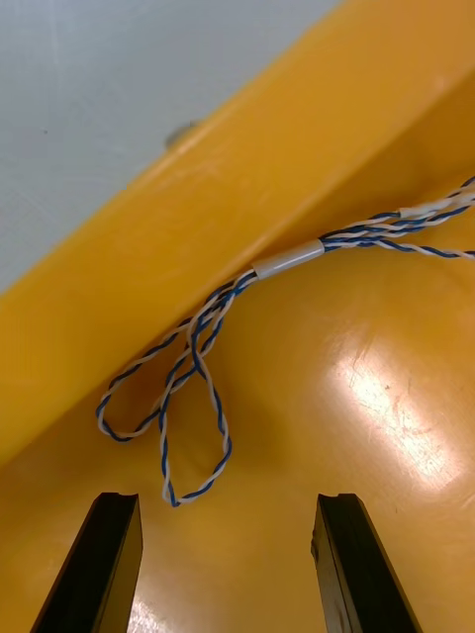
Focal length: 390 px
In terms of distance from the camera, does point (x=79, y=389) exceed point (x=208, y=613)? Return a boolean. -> False
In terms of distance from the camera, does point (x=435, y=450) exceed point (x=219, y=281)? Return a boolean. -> True
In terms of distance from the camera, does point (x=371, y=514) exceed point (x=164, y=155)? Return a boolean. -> True
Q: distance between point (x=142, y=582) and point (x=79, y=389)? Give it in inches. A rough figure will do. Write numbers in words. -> Three inches
